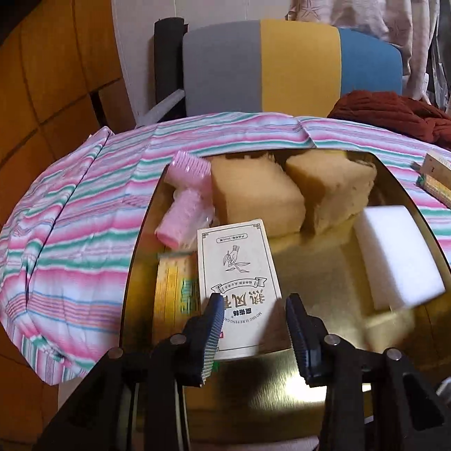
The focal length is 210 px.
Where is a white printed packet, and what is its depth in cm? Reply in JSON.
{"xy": [236, 266], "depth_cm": 13.7}
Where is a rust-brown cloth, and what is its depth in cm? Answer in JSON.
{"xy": [392, 111], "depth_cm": 41.1}
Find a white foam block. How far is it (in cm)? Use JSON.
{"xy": [402, 271], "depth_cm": 14.0}
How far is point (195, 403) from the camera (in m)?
0.128
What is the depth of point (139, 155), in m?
0.361
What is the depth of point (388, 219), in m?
0.168
